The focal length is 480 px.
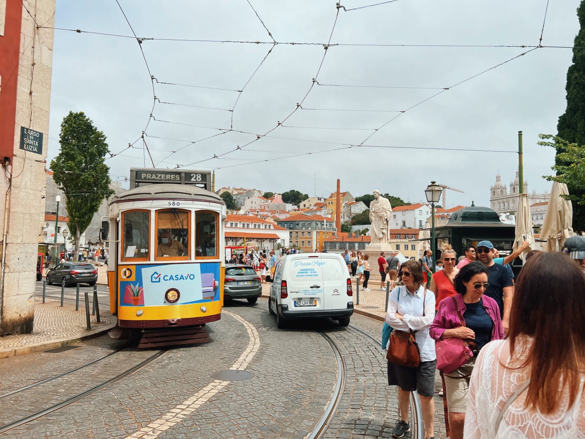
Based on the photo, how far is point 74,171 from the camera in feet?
128

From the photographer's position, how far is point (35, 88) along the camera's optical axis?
1083 centimetres

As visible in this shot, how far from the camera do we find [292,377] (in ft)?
23.1

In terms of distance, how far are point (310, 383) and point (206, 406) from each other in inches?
64.6

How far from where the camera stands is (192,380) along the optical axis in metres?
6.84

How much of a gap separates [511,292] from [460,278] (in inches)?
65.1

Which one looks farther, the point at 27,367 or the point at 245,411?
the point at 27,367

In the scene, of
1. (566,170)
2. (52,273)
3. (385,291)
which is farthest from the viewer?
(52,273)

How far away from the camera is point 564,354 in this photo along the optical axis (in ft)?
5.30

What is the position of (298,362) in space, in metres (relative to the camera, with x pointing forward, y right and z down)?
(8.00, 0.11, 2.40)

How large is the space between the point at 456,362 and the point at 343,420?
1.97 meters

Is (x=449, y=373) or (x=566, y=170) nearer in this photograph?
(x=449, y=373)

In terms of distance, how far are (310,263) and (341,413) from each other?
622cm

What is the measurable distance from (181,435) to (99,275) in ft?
111

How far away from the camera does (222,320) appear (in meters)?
13.1

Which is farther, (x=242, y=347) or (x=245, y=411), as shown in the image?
(x=242, y=347)

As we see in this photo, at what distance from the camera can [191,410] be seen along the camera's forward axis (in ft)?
18.0

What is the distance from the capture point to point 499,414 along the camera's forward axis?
66.4 inches

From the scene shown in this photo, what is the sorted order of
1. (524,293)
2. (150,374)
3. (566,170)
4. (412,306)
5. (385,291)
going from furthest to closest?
(385,291) → (566,170) → (150,374) → (412,306) → (524,293)

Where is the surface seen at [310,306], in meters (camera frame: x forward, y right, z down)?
(11.17, 0.42, 2.04)

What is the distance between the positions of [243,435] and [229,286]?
12.4 m

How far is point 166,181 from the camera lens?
461 inches

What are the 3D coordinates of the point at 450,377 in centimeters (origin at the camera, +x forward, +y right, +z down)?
(387, 128, 128)
